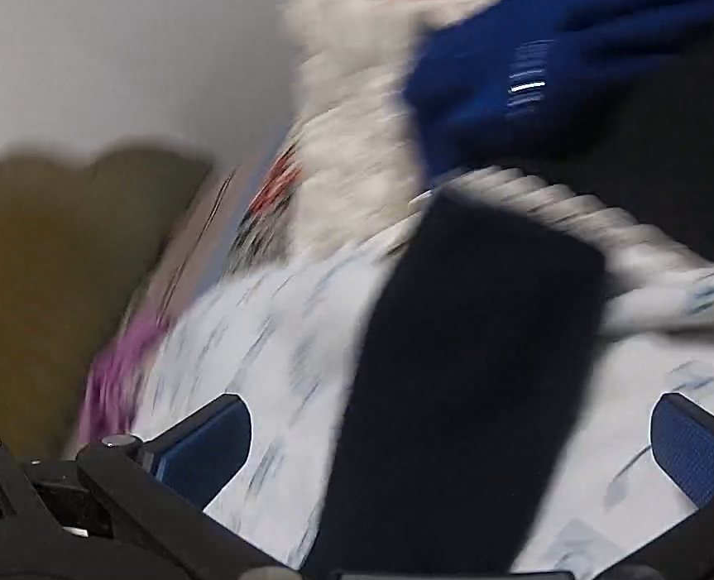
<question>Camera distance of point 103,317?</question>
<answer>147.8 centimeters</answer>
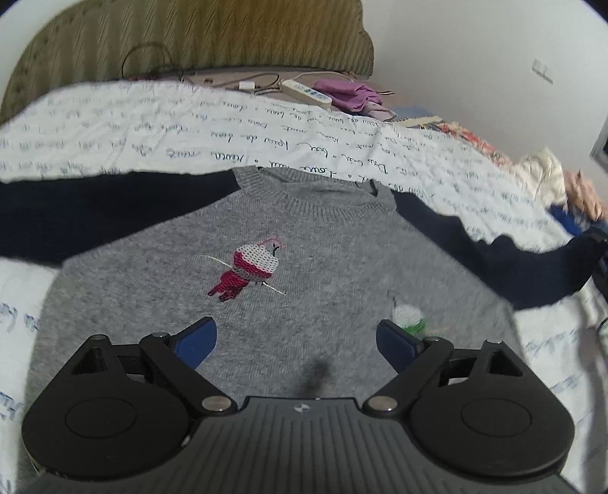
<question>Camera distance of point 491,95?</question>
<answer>130.5 centimeters</answer>
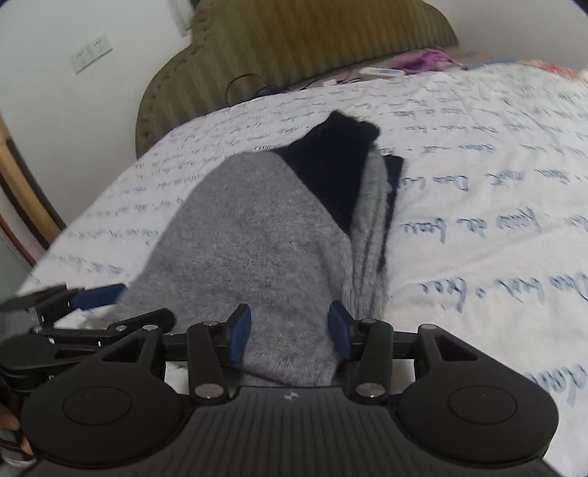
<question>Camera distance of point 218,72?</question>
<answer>87.0 centimeters</answer>
